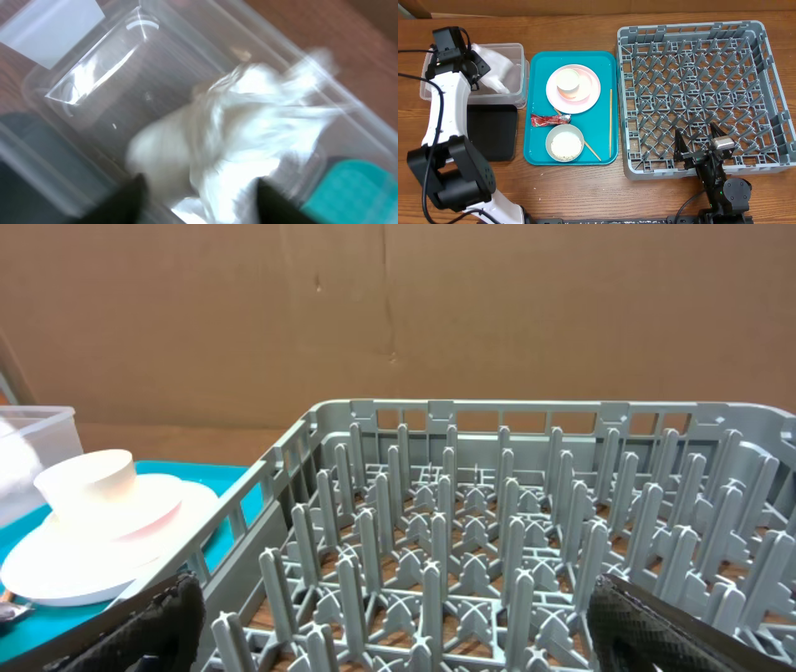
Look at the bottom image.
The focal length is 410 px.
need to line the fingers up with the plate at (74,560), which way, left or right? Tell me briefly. Going by the photo, left.
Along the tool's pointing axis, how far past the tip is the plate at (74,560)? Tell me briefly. Approximately 21 centimetres.
